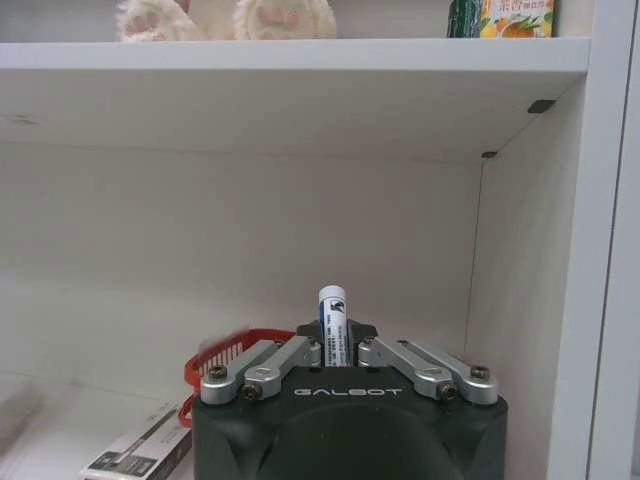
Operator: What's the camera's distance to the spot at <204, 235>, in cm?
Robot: Around 47.2 cm.
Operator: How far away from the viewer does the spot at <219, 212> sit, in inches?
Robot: 18.4 in, roughly.
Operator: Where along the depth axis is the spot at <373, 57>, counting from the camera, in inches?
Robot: The camera is 7.9 in from the spot at <373, 57>.
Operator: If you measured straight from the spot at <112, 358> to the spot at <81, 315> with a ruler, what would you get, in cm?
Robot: Looks like 7.1 cm.
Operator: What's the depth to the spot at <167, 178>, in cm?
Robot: It's about 47.6 cm away.
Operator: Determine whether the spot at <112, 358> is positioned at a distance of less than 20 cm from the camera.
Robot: No.
